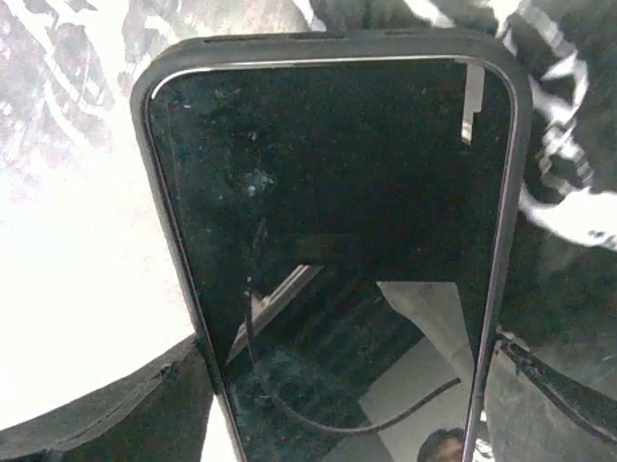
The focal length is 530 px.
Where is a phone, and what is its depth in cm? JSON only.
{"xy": [335, 175], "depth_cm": 10.8}
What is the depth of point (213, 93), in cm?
9.9
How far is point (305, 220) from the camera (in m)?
0.12
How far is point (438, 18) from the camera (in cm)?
10.1
